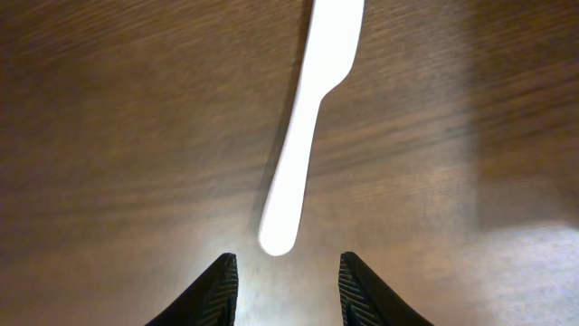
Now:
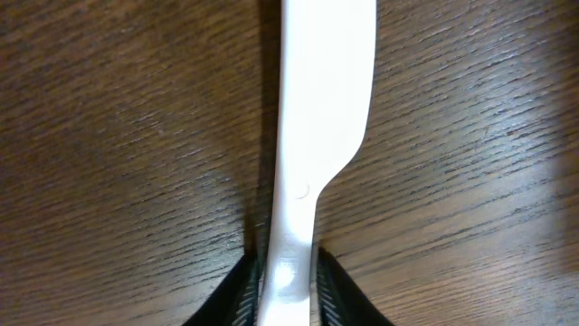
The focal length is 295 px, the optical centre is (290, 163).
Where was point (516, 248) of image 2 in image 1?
[448, 158]
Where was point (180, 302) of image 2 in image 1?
[230, 172]
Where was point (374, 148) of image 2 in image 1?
[361, 75]
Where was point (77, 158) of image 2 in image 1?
[191, 63]
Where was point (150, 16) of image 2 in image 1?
out of view
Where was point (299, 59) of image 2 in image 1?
[324, 16]
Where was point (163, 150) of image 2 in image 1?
[240, 64]
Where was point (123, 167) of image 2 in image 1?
[215, 72]
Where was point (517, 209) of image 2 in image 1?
[448, 129]
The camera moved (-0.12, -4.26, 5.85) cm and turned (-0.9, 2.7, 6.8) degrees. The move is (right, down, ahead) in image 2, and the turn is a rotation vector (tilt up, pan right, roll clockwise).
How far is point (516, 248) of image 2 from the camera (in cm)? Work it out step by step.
Same point in image 1: (448, 158)
Lens distortion: small
Corrected for the turn = (448, 158) rotated by (0.9, -2.7, -6.8) degrees = (429, 136)
Shift in y = 136 - 248 = -112 px
Pixels from centre = 136 - 163 = -27 px
Depth = (focal length * move down - pixels from centre * move ahead) / shift = (295 * (-4.26) - (-27) * 5.85) / (-112) = (-1256.7 - (-157.95)) / (-112) = -1098.75 / (-112) = 9.8 cm
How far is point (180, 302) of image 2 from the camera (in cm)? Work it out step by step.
Same point in image 1: (230, 172)
Lens distortion: small
Corrected for the turn = (230, 172) rotated by (0.9, -2.7, -6.8) degrees = (217, 175)
Shift in y = 175 - 302 = -127 px
Pixels from centre = 175 - 163 = 12 px
Depth = (focal length * move down - pixels from centre * move ahead) / shift = (295 * (-4.26) - 12 * 5.85) / (-127) = (-1256.7 - 70.2) / (-127) = -1326.9 / (-127) = 10.4 cm
